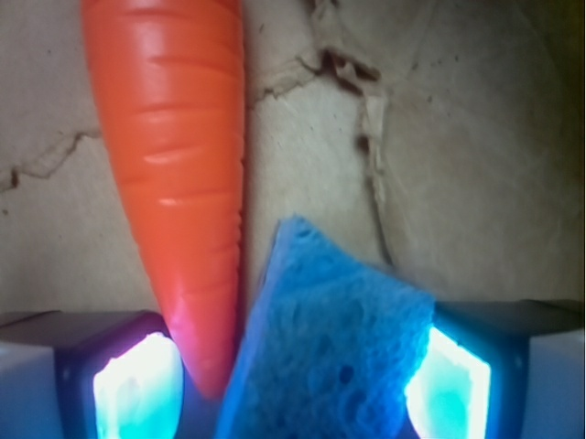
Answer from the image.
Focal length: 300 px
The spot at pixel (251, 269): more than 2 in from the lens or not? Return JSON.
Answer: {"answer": true}
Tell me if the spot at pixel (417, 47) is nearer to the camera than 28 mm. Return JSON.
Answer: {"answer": false}
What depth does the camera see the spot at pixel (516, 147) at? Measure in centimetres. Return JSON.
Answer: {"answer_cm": 6.6}
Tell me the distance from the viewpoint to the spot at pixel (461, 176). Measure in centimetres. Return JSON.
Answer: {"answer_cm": 6.5}
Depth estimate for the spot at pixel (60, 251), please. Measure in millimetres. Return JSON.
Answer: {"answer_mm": 61}
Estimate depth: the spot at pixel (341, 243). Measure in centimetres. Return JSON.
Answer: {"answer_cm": 6.3}
